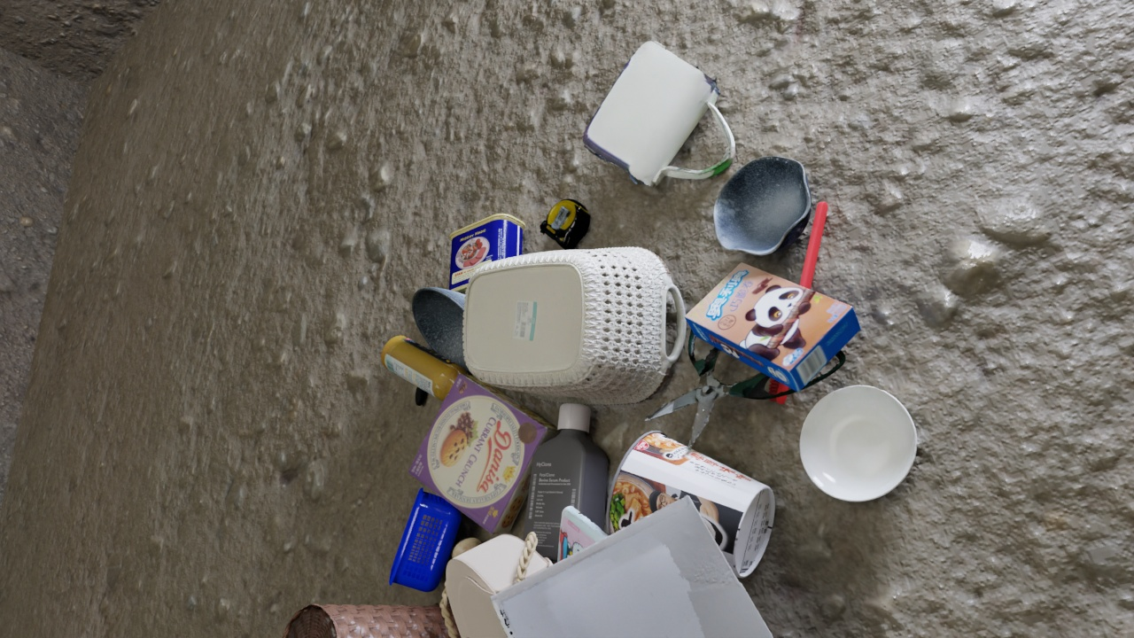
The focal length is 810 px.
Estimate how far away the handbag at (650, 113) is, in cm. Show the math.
Opposite edges: (611, 86), (730, 165)
Real span ≈ 17.1 cm
Apparent span = sqrt((730 - 611)^2 + (165 - 86)^2) = 143 px
Depth = focal length * real span / apparent span = 810 * 17.1 / 143 = 96.9 cm
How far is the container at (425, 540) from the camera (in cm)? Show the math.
Opposite edges: (442, 498), (411, 588)
Real span ≈ 11.9 cm
Apparent span = sqrt((442 - 411)^2 + (588 - 498)^2) = 95 px
Depth = focal length * real span / apparent span = 810 * 11.9 / 95 = 101.5 cm
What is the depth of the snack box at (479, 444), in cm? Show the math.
Opposite edges: (422, 439), (524, 501)
Real span ≈ 14.6 cm
Apparent span = sqrt((524 - 422)^2 + (501 - 439)^2) = 119 px
Depth = focal length * real span / apparent span = 810 * 14.6 / 119 = 99.4 cm
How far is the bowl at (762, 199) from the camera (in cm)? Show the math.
Opposite edges: (764, 156), (763, 255)
Real span ≈ 10.3 cm
Apparent span = sqrt((764 - 763)^2 + (255 - 156)^2) = 99 px
Depth = focal length * real span / apparent span = 810 * 10.3 / 99 = 84.3 cm
